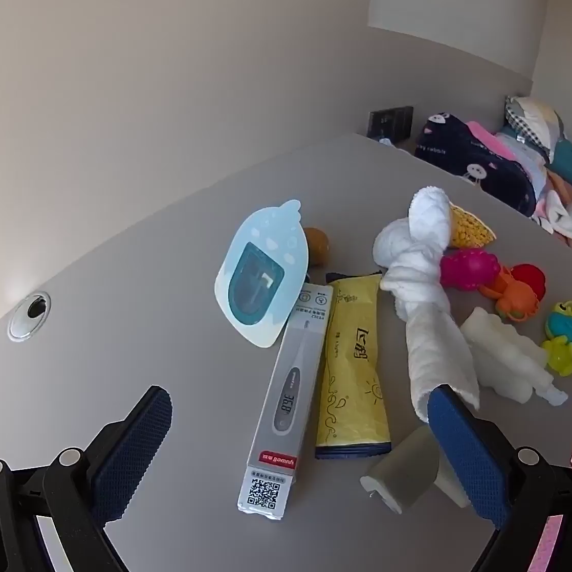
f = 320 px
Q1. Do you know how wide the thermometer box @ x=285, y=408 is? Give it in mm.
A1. 27 mm

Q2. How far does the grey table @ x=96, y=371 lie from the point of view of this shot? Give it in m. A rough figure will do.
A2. 0.21 m

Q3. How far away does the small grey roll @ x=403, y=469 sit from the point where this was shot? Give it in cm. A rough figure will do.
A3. 15 cm

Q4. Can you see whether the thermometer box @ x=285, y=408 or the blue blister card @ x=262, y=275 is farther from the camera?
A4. The blue blister card

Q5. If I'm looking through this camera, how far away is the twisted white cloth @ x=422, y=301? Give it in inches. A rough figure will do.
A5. 9 in

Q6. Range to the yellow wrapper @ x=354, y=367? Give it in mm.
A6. 201 mm

